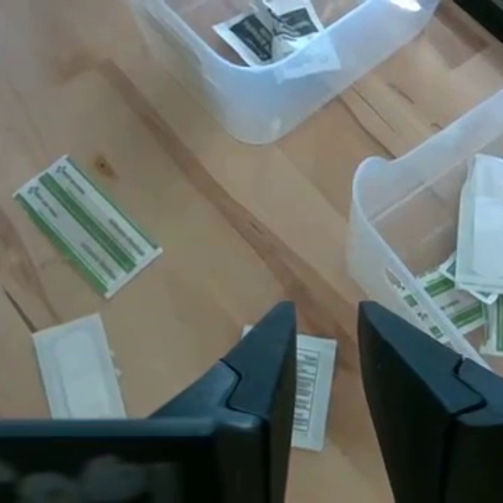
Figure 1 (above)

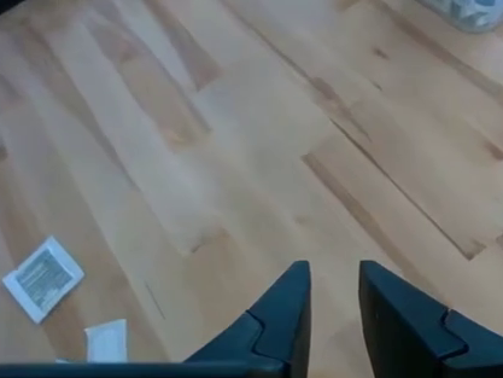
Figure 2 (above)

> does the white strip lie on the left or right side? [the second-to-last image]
Left
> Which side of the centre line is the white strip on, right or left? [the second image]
Left
